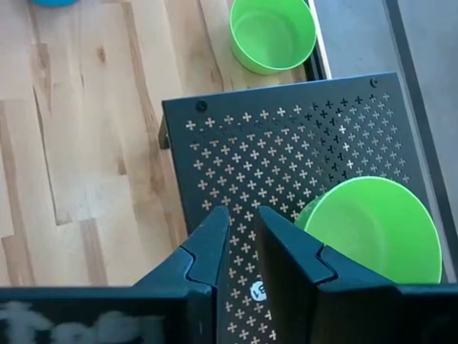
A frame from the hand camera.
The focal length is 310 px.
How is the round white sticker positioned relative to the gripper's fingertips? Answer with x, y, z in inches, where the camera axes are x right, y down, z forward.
(0.7, 3.0, 5.4)
